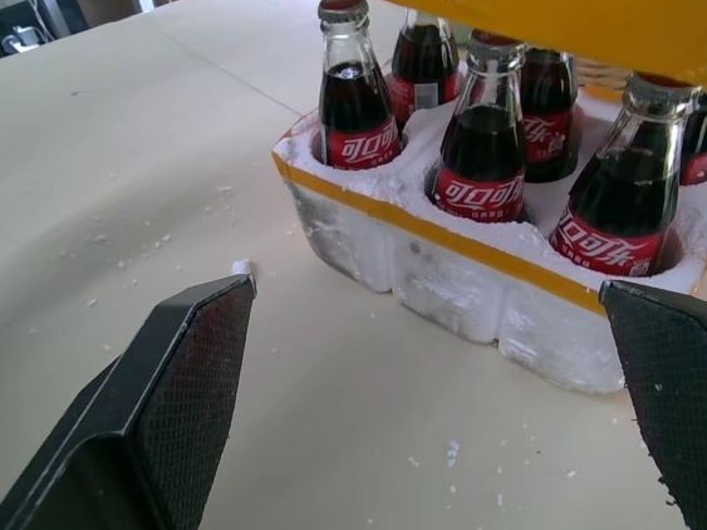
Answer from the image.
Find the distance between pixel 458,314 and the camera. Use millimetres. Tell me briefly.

Somewhere near 298 mm.

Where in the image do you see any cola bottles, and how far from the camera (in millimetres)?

482,156, 248 mm

